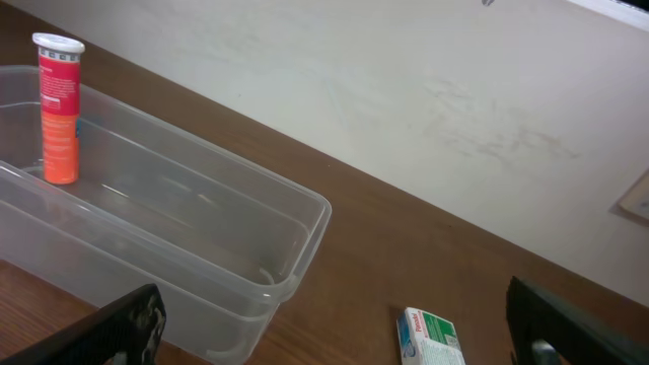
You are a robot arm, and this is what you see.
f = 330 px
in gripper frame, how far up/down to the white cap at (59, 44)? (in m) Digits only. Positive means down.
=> -0.062
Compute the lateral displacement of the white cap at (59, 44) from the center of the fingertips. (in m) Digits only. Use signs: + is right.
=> -0.219
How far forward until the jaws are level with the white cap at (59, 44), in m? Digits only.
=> 0.220
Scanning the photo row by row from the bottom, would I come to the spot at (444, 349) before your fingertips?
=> yes
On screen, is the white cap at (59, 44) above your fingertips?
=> yes
